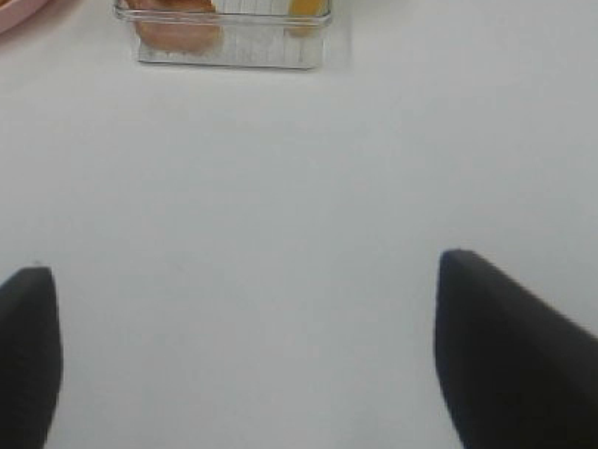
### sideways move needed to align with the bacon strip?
2.3 cm left

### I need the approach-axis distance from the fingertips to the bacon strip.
34.9 cm

